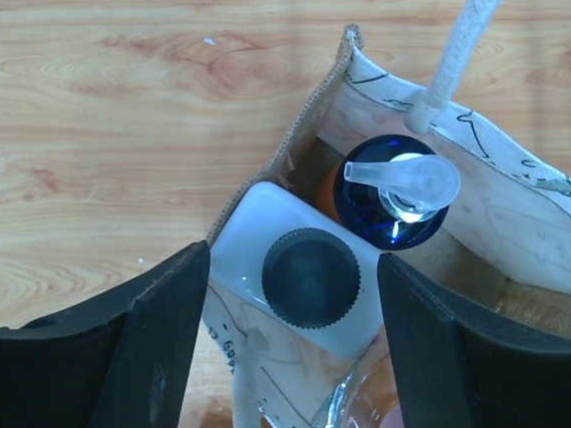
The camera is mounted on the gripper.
What is the distance between the blue-capped bottle at (394,191) and the white bottle at (244,244), measured point to point? Give it in millimetres. A rough figure will do.
59mm.
Report the point-to-point distance between the surface at (395,37) and the surface at (127,63). Give it in millimetres. A rough figure will do.
219mm.
What distance separates the white bottle at (244,244) from the camera? Give it in millimetres. A rough figure will do.
149mm.
Tell me how far into the scene the surface at (297,93) sits, measured from the camera. Give it in millimetres. A rough figure will do.
314mm.
How much extra depth does the surface at (395,37) have over the surface at (506,213)? Give it in millimetres. A rough figure will do.
92mm.
I want to know how far the blue-capped bottle at (394,191) is from the camera. Give it in millimetres. A rough figure will do.
138mm.
